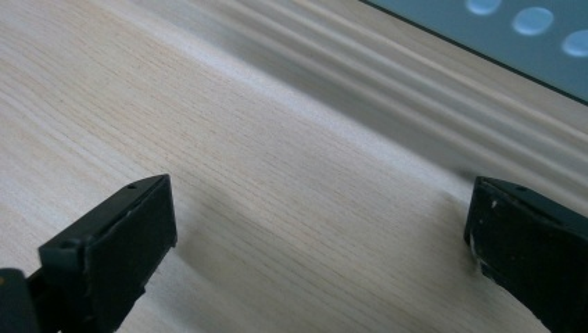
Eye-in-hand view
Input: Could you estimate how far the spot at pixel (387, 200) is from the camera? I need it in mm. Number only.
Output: 100
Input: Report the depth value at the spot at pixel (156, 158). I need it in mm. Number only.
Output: 107
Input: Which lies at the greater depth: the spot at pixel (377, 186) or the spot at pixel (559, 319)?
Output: spot at pixel (377, 186)
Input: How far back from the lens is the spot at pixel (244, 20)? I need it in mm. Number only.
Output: 119
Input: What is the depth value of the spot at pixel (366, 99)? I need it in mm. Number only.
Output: 109
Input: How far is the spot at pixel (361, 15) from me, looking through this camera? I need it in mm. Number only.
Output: 117
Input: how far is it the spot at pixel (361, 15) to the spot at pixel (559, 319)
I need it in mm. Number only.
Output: 110
